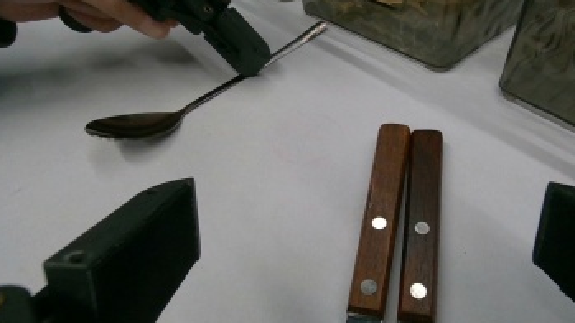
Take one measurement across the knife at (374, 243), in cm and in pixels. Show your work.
Actual size ~ 1.3 cm
Endpoints: (359, 241), (392, 246)
Apparent size = sqrt((392 - 359)**2 + (246 - 241)**2) = 33 px
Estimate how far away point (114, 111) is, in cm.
23.7
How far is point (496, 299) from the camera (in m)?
0.131
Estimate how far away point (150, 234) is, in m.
0.073
